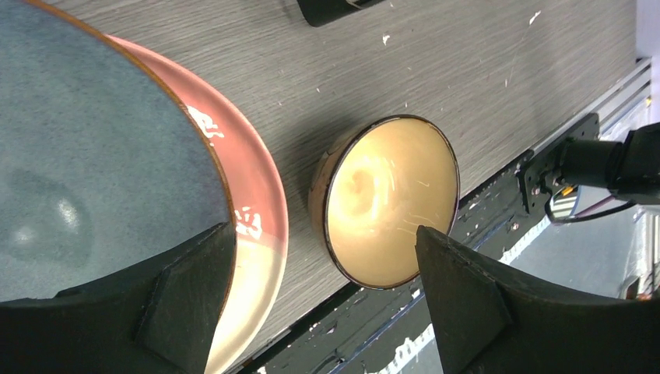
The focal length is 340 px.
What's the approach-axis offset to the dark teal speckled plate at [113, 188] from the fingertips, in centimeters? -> 1.9 centimeters.
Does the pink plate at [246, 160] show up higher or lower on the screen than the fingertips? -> Higher.
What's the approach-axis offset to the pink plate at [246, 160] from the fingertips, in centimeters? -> 5.3 centimeters.
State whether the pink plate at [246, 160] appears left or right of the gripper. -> left
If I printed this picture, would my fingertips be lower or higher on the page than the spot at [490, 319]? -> Higher.
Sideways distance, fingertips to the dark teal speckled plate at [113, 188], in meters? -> 0.099 meters to the left.
